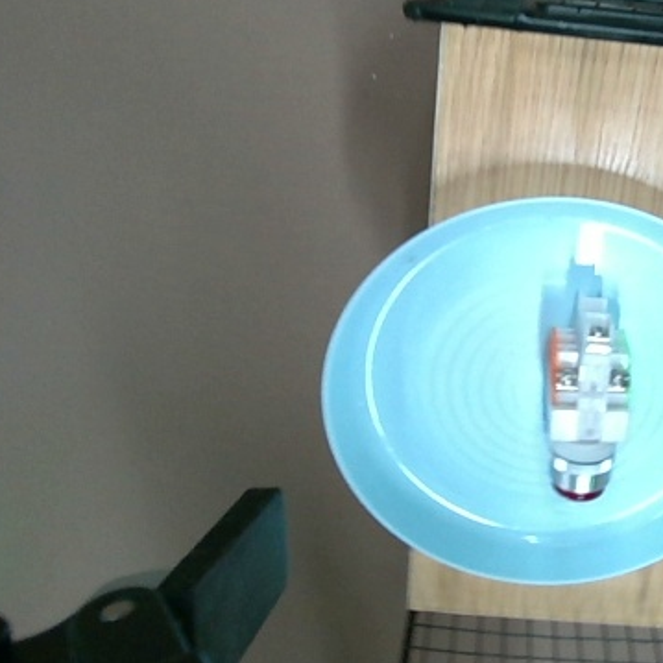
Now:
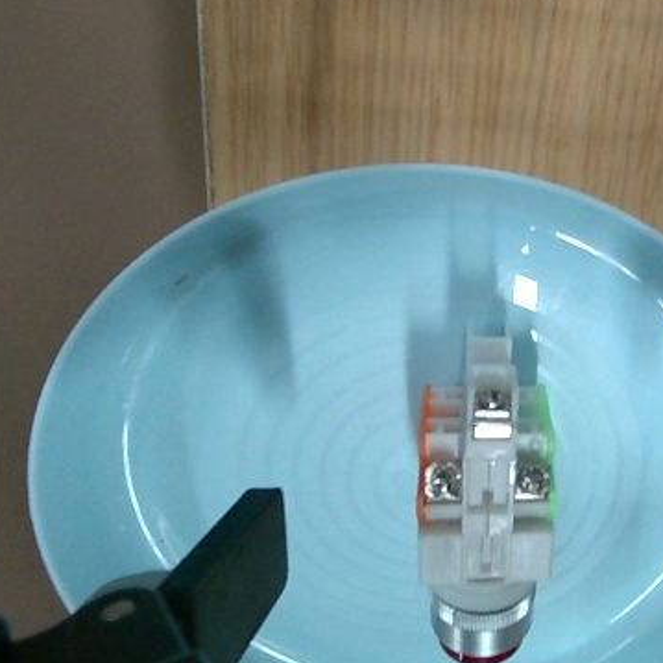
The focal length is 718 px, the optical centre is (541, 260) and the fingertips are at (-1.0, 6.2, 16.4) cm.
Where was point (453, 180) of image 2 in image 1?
[574, 207]
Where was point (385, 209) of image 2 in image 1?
[534, 224]
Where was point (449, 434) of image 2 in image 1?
[571, 352]
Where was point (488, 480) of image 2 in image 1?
[594, 377]
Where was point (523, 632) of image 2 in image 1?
[606, 481]
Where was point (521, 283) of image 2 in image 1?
[611, 269]
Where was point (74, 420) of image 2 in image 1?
[348, 345]
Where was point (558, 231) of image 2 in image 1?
[636, 239]
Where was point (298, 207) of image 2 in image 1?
[481, 224]
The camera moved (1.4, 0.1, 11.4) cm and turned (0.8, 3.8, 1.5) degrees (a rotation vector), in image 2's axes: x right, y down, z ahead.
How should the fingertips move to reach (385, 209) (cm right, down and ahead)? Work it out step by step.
In image 1: (534, 224)
Lens distortion: small
With the camera's turn undone = (534, 224) rotated by (-0.8, -3.8, -1.5) degrees = (485, 235)
Parallax in x = 485 − 385 = 100 px
Pixels from centre = 485 − 541 = -56 px
Depth = (focal length × move right − pixels from centre × move ahead) / parallax = (718 × 1.4 − (-56) × 11.4) / 100 = (1005.2 − (-638.4)) / 100 = 1643.6 / 100 = 16.4 cm
Right of the camera = (x − centre x) × depth / focal length = (385 − 541) × 16.4 / 718 = -3.6 cm
Down from the camera = (y − centre y) × depth / focal length = (209 − 260) × 16.4 / 718 = -1.2 cm
Offset = (right, down, depth) − fingertips = (-3.6, -1.2, 16.4) − (-1.0, 6.2, 16.4) = (-2.6, -7.4, 0.0) cm
Between the fingers? no
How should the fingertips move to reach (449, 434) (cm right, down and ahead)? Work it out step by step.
In image 1: (571, 352)
Lens distortion: small
With the camera's turn undone = (571, 352) rotated by (-0.8, -3.8, -1.5) degrees = (526, 362)
Parallax in x = 526 − 449 = 77 px
Pixels from centre = 526 − 541 = -15 px
Depth = (focal length × move right − pixels from centre × move ahead) / parallax = (718 × 1.4 − (-15) × 11.4) / 77 = (1005.2 − (-171)) / 77 = 1176.2 / 77 = 15.3 cm
Right of the camera = (x − centre x) × depth / focal length = (449 − 541) × 15.3 / 718 = -2.0 cm
Down from the camera = (y − centre y) × depth / focal length = (434 − 260) × 15.3 / 718 = 3.7 cm
Offset = (right, down, depth) − fingertips = (-2.0, 3.7, 15.3) − (-1.0, 6.2, 16.4) = (-1.0, -2.5, -1.1) cm
Between the fingers? no
